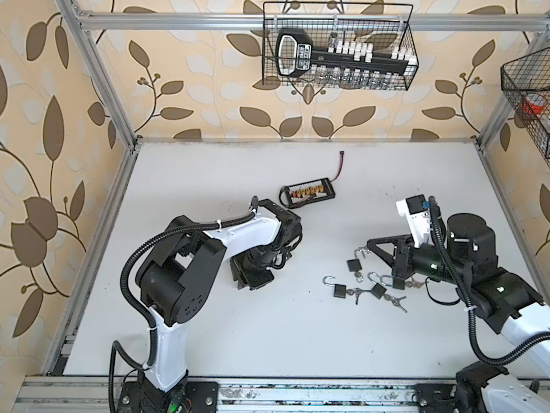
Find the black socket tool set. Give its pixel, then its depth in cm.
(338, 64), 87.5 cm
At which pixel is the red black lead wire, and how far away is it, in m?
(342, 153), 1.189 m
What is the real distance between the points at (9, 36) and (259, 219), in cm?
62.4
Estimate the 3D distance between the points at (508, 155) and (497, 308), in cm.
78.2
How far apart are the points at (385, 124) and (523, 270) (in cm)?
56.6
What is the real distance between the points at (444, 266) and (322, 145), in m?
0.672
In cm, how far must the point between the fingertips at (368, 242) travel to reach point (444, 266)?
15.4
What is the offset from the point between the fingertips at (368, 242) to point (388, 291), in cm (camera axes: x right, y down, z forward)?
8.3, 14.6, 15.6
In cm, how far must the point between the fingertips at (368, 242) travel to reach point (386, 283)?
23.2
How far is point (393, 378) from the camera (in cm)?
78.5
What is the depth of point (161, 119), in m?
1.213
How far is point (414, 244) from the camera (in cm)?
66.6
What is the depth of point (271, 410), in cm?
74.8
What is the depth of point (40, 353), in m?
0.840
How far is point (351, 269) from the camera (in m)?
0.936
